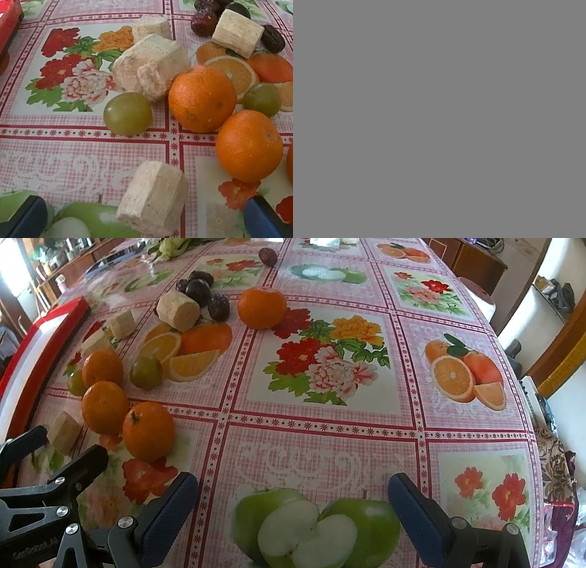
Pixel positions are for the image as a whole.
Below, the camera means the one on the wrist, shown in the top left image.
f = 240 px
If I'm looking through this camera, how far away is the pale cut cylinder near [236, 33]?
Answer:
approx. 15.6 centimeters
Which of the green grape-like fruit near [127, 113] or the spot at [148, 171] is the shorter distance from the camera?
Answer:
the spot at [148, 171]
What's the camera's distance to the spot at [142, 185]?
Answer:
approx. 9.2 centimeters
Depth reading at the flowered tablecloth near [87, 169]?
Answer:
approx. 12.0 centimeters
